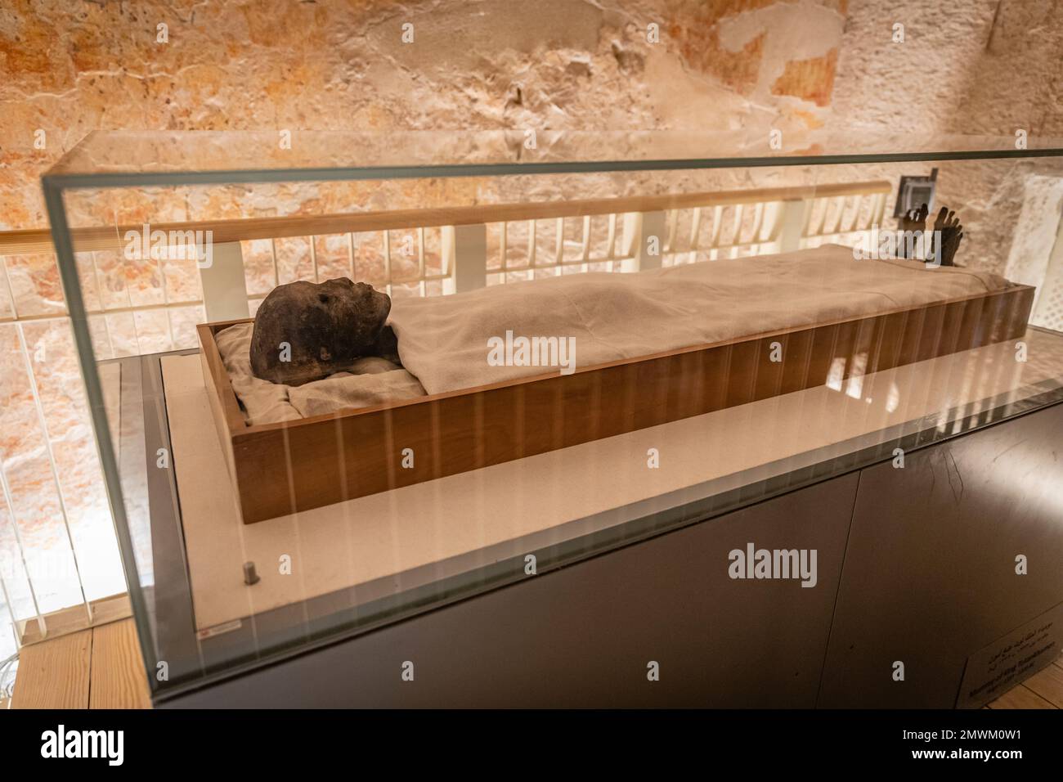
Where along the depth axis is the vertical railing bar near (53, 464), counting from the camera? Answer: 2.38 metres.
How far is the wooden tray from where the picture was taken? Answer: 1.55 metres.
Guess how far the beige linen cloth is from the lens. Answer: 1.69 metres.
